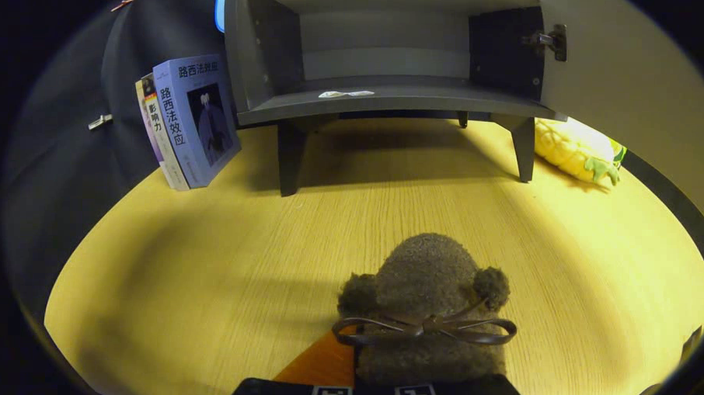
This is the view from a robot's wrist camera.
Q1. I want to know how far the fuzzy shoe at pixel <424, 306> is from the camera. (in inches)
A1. Maybe 4.4 in.

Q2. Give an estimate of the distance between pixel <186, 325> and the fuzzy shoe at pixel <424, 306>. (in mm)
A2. They're about 203 mm apart.

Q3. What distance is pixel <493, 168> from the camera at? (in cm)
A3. Its depth is about 35.4 cm.

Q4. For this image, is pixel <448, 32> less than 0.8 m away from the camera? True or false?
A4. True

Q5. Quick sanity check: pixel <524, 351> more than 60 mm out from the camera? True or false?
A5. True

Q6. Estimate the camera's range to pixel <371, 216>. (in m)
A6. It's 0.275 m away.

